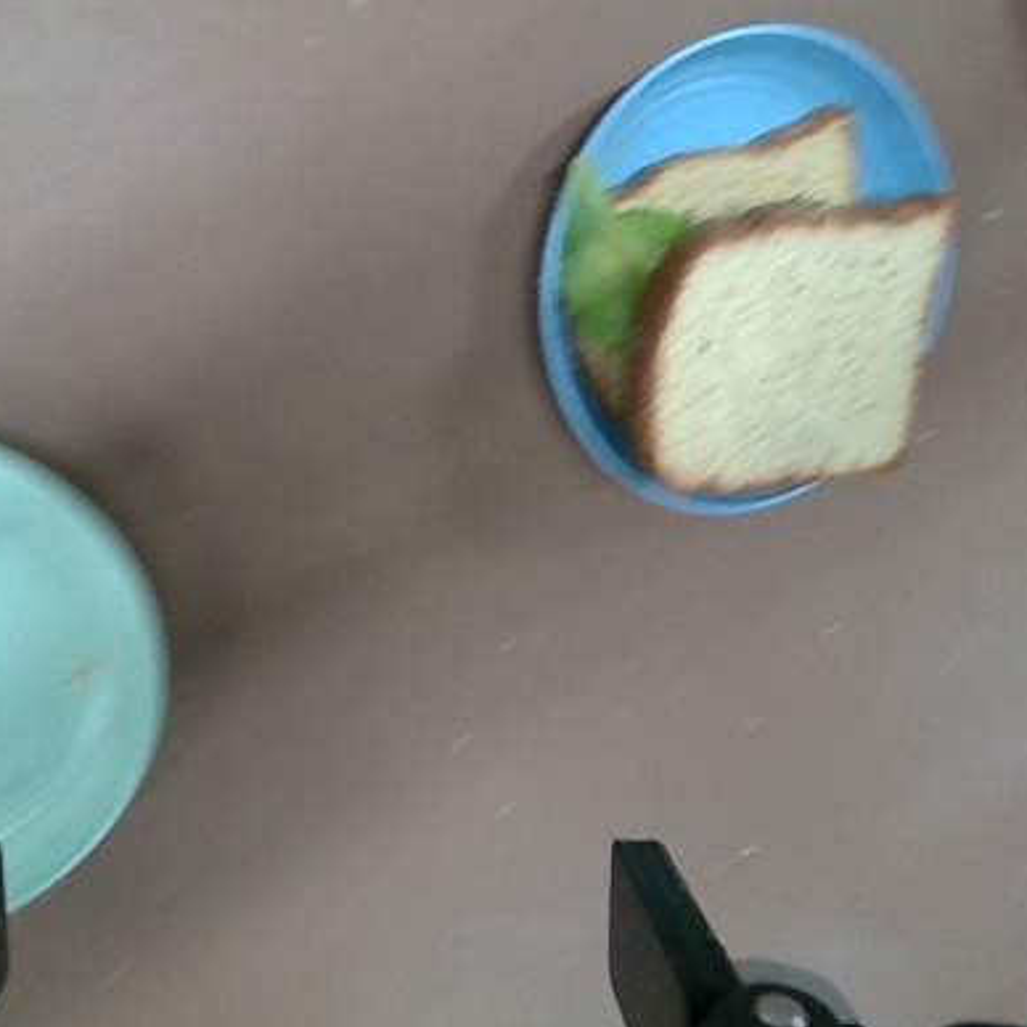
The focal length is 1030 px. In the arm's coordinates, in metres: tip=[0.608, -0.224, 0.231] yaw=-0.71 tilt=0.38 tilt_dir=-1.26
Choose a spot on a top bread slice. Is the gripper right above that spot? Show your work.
Top bread slice: pixel (782, 318)
Going straight down, the gripper lands at: (140, 473)
Offset right in the image: about 0.222 m
Offset up in the image: about 0.054 m
Image right, in the arm's axes = (cos(yaw), sin(yaw)) = (cos(-0.71), sin(-0.71)) = (0.758, -0.652)
Image up, in the arm's axes = (-sin(yaw), cos(yaw)) = (0.652, 0.758)
Move = offset right * image right + offset up * image up = 0.222 * (0.758, -0.652) + 0.054 * (0.652, 0.758) = (0.203, -0.104) m
New position = tip + move = (0.608, -0.224) + (0.203, -0.104) = (0.811, -0.328) m
Distance to move = sqrt(0.203^2 + (-0.104)^2) = 0.228 m
Lined up (within 0.02 m)? 0.228 >= 0.02, so no
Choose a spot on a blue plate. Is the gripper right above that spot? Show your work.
Blue plate: pixel (747, 80)
Going straight down, the gripper lands at: (140, 473)
Offset right in the image: about 0.260 m
Offset up in the image: about 0.142 m
Image right, in the arm's axes = (cos(yaw), sin(yaw)) = (cos(-0.71), sin(-0.71)) = (0.758, -0.652)
Image up, in the arm's axes = (-sin(yaw), cos(yaw)) = (0.652, 0.758)
Move = offset right * image right + offset up * image up = 0.260 * (0.758, -0.652) + 0.142 * (0.652, 0.758) = (0.290, -0.062) m
New position = tip + move = (0.608, -0.224) + (0.290, -0.062) = (0.898, -0.286) m
Distance to move = sqrt(0.290^2 + (-0.062)^2) = 0.297 m
Lined up (within 0.02 m)? 0.297 >= 0.02, so no
